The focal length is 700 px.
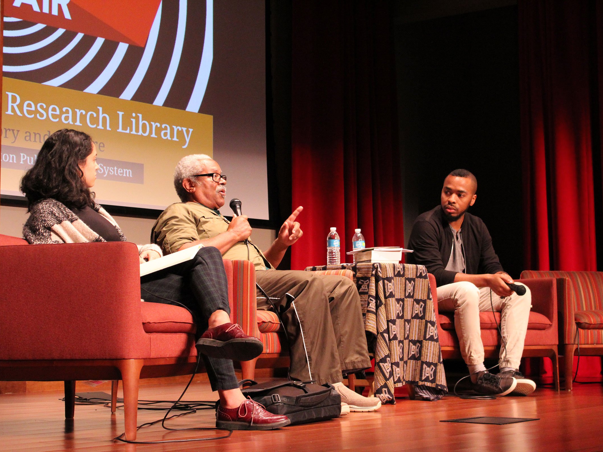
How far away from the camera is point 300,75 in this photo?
194 inches

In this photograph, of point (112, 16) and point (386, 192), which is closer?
point (112, 16)

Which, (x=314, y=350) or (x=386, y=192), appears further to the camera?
(x=386, y=192)

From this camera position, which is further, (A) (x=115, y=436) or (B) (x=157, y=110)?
(B) (x=157, y=110)

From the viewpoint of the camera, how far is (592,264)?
467 cm

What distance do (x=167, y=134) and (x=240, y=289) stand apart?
2041 millimetres

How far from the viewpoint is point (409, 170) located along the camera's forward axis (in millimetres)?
5700

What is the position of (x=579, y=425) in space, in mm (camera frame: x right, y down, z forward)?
(816, 585, 2042)

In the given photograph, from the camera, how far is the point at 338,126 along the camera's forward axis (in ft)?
16.5

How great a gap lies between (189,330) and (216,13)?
296cm

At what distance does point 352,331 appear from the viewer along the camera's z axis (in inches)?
106

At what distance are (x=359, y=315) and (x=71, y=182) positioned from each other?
46.8 inches

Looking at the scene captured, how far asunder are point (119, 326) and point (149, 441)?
12.7 inches

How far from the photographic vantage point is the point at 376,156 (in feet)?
17.2

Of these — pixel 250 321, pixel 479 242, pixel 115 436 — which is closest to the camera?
pixel 115 436

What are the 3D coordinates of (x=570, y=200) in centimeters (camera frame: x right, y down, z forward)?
(183, -17, 474)

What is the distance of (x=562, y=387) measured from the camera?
403 centimetres

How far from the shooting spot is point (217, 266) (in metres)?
2.18

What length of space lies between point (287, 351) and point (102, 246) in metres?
0.95

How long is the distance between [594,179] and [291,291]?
3.08 m

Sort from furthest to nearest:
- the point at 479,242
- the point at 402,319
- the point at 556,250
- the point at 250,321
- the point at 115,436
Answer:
1. the point at 556,250
2. the point at 479,242
3. the point at 402,319
4. the point at 250,321
5. the point at 115,436

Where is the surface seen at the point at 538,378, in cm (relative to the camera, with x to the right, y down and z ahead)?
(155, 100, 455)

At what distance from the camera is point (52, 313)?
2009mm
